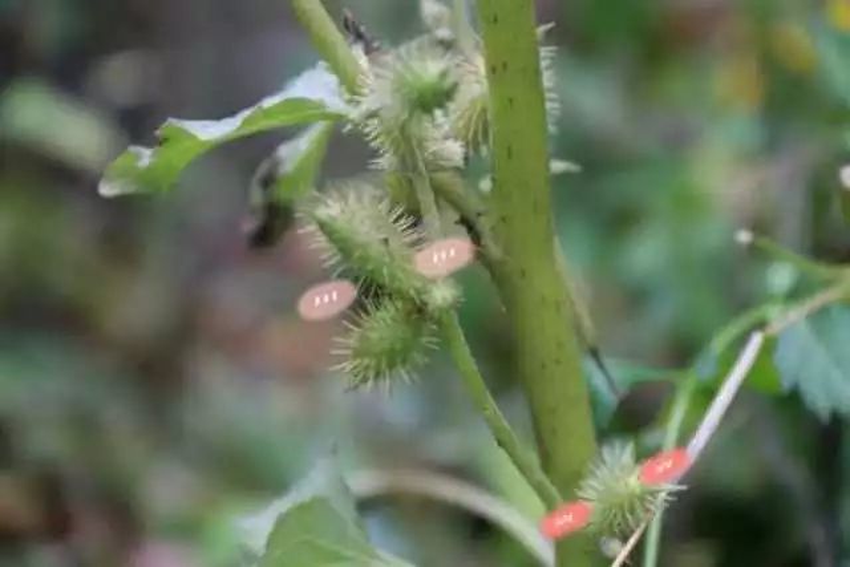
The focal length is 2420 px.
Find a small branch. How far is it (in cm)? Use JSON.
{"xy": [496, 413], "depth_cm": 37.5}
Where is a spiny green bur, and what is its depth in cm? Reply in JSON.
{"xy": [376, 247], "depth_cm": 37.0}
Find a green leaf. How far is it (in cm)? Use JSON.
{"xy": [218, 132], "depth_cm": 38.7}
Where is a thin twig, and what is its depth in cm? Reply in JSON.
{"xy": [725, 395], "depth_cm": 40.0}
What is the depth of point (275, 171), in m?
0.446
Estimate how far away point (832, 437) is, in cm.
49.3
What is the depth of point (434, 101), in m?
0.365
